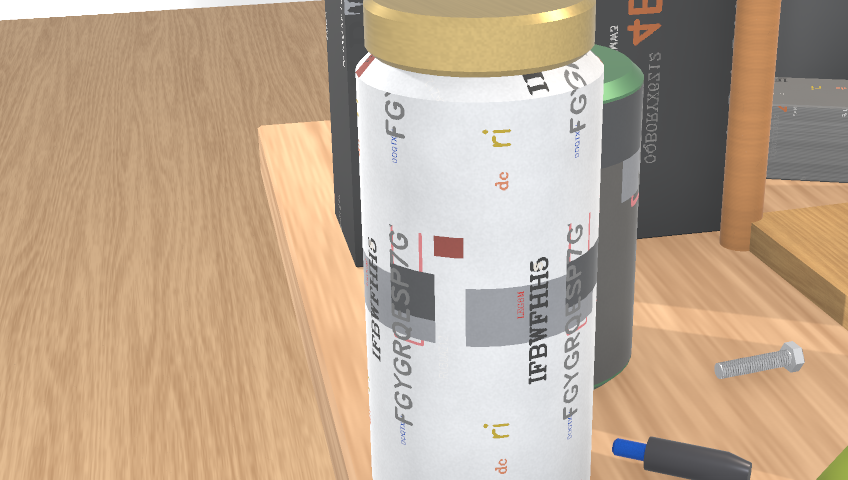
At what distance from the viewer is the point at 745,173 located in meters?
0.556

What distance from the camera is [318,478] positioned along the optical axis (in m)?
1.974

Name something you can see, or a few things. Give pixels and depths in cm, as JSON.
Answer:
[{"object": "jar", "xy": [480, 236], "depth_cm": 34.1}]

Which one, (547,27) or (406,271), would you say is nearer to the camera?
(547,27)

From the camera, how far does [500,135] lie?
330 mm

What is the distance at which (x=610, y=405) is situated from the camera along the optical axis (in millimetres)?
452

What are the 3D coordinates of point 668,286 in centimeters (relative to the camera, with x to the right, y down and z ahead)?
(9.9, 1.9, 53.8)

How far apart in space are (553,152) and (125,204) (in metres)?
2.787

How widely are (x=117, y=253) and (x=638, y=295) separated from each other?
235.4 cm

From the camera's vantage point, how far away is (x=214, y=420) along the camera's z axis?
2.135m

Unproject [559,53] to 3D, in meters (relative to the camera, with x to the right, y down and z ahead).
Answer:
(0.034, -0.047, 0.332)

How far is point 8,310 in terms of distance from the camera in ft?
8.293

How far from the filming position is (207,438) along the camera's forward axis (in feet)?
6.840

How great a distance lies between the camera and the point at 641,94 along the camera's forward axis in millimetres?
434

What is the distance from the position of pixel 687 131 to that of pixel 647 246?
0.172 feet

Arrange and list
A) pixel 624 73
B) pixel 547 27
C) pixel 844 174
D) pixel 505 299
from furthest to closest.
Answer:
1. pixel 844 174
2. pixel 624 73
3. pixel 505 299
4. pixel 547 27

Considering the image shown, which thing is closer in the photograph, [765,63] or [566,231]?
[566,231]

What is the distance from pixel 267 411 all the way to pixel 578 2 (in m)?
1.876
